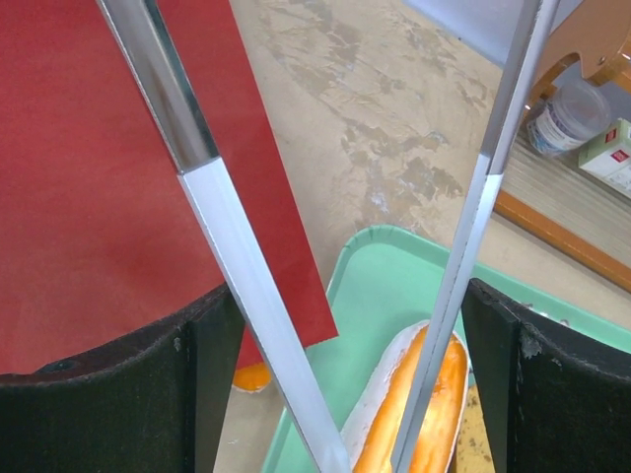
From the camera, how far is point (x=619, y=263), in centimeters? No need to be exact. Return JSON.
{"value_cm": 39}
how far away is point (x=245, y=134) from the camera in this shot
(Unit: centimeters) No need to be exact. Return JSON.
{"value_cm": 29}
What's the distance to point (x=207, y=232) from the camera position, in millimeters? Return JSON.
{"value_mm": 118}
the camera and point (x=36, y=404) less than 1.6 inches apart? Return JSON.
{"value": false}
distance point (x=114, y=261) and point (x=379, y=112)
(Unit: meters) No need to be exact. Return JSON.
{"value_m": 0.27}
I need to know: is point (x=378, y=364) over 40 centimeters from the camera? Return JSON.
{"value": false}
